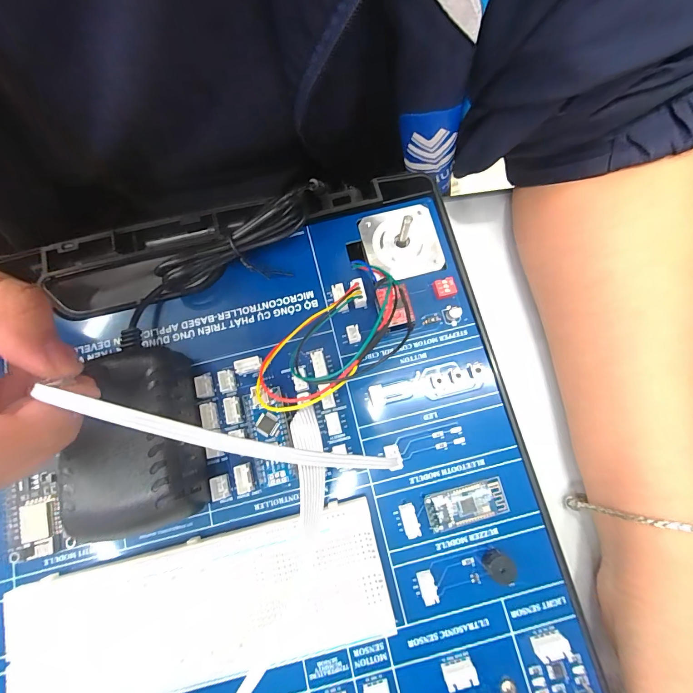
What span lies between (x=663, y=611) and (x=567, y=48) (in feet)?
0.76

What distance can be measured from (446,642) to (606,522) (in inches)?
3.87

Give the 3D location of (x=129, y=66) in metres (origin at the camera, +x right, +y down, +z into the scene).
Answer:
(-0.106, -0.136, 0.170)

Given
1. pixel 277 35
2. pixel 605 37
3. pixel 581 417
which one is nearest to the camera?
pixel 605 37

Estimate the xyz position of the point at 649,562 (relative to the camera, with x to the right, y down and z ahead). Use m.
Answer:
(0.130, 0.093, 0.150)

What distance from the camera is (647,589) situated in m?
0.15

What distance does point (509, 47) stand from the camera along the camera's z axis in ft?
0.50

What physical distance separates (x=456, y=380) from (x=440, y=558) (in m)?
0.08

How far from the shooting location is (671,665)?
135 mm

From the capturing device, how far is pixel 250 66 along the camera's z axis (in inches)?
7.12

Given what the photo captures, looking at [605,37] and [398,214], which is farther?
[398,214]

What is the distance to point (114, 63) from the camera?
16.6cm

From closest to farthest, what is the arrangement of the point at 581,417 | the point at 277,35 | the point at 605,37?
the point at 605,37, the point at 277,35, the point at 581,417

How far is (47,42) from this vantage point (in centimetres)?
15.0

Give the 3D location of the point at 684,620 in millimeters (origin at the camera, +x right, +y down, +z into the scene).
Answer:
(135, 109, 139)

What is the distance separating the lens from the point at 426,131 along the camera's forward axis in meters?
0.19

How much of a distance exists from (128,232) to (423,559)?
9.20 inches

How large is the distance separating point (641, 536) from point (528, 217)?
0.17 metres

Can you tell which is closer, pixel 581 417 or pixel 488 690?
pixel 488 690

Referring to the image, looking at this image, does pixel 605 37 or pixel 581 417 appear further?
pixel 581 417

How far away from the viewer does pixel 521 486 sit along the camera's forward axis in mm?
169

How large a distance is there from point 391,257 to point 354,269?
0.02m

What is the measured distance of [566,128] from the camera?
6.54 inches
